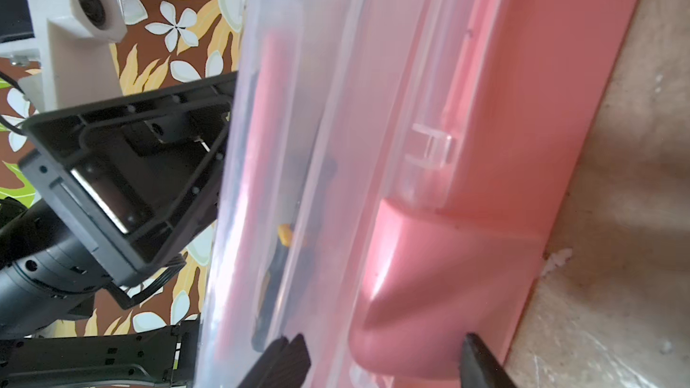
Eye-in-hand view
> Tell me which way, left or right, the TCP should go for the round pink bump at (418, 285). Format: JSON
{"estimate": "right"}
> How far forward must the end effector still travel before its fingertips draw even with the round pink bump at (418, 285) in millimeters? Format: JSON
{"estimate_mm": 9}
